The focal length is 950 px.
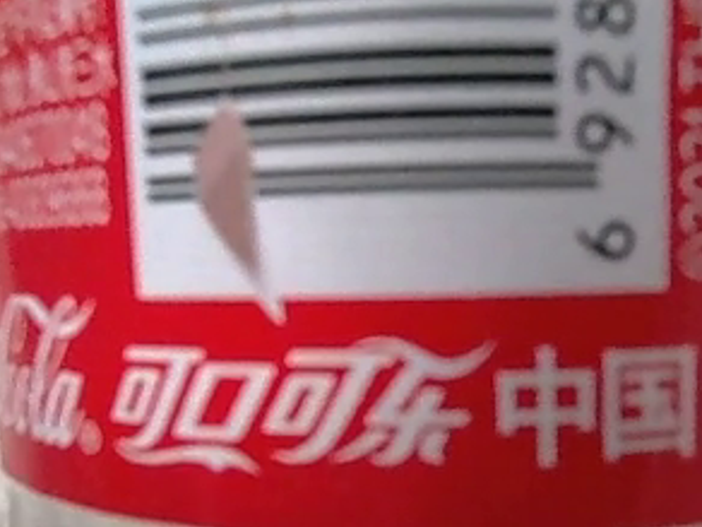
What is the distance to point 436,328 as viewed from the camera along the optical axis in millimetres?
55

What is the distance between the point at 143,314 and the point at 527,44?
28mm

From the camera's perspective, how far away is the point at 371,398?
55 millimetres

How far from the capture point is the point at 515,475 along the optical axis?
54 mm

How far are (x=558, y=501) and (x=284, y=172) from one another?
0.99 inches

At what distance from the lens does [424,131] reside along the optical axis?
0.180ft

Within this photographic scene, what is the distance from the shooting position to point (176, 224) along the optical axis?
60 mm

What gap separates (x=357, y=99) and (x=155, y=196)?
0.01 m

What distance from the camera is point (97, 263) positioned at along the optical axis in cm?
6.3

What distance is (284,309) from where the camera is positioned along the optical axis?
0.187ft

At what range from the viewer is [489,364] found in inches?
2.13

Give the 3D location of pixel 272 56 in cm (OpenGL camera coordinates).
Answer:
(-0.4, 1.2, -5.7)

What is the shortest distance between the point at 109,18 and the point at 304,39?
0.01 m

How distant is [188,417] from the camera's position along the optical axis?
0.06 metres

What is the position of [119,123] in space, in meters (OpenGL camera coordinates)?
(-0.014, 0.008, -0.062)

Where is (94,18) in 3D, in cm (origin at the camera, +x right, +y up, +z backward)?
(-1.5, 1.5, -6.2)
